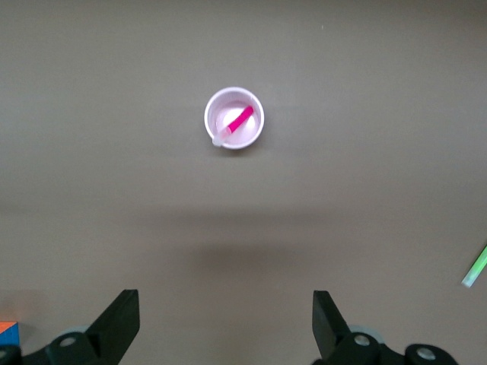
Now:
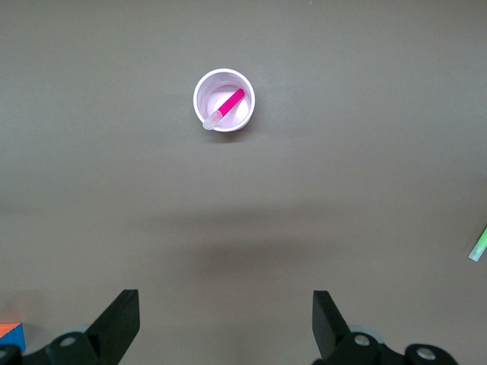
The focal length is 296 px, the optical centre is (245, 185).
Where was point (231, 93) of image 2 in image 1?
[240, 109]
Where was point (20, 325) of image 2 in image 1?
[16, 324]
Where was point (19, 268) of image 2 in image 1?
[20, 268]
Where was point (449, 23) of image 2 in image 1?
[454, 56]
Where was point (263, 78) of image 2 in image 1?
[272, 97]
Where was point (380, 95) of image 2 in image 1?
[385, 120]
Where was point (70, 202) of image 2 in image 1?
[75, 205]
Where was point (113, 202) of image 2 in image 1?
[118, 208]
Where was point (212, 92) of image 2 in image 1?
[222, 107]
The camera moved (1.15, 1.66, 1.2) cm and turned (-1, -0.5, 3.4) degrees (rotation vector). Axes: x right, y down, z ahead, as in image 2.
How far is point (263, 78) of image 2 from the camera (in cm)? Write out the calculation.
Match in image 1: (272, 97)
Lens distortion: small
With the camera's turn undone = (272, 97) rotated by (1, 0.5, -3.4) degrees = (269, 90)
Disparity in y = 90 − 78 = 12 px
Pixels from centre = 90 − 185 = -95 px
Depth = (focal length × move down − pixels from centre × move ahead) ÷ disparity = (296 × 1.66 − (-95) × 1.2) ÷ 12 = (491.36 − (-114)) ÷ 12 = 605.36 ÷ 12 = 50.4 cm
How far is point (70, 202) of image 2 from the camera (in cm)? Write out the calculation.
Match in image 1: (75, 205)
Lens distortion: small
With the camera's turn undone = (75, 205) rotated by (1, 0.5, -3.4) degrees = (80, 210)
Disparity in x = 80 − 70 = 10 px
Pixels from centre = 80 − 245 = -165 px
Depth = (focal length × move right − pixels from centre × move ahead) ÷ disparity = (296 × 1.15 − (-165) × 1.2) ÷ 10 = (340.4 − (-198)) ÷ 10 = 538.4 ÷ 10 = 53.8 cm
